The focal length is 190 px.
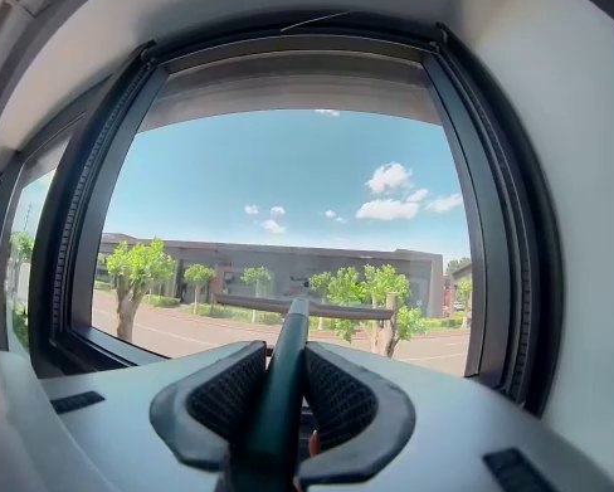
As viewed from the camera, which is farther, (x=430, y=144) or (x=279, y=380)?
(x=430, y=144)

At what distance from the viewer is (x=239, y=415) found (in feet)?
0.232

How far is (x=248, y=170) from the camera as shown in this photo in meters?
0.345

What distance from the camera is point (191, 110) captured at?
377 millimetres

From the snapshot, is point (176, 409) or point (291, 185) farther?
point (291, 185)

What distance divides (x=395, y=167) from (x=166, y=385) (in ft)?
1.402

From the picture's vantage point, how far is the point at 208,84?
1.283 feet

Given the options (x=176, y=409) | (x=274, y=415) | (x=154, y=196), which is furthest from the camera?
(x=154, y=196)

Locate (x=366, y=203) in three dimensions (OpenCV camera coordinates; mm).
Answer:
(108, -77, 336)

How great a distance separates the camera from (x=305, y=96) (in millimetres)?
382

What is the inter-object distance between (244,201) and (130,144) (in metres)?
0.379

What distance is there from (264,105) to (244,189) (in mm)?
226

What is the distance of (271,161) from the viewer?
349 mm

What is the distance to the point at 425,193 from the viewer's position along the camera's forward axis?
1.120 feet

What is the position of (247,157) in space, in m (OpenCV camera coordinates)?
(-0.117, -0.178, 0.350)

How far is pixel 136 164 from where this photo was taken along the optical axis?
0.338 metres

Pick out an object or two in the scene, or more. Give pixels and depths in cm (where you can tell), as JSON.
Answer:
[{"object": "handle", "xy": [283, 383], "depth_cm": 8.7}, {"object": "blade", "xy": [301, 306]}]

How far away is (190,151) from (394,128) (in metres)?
0.452
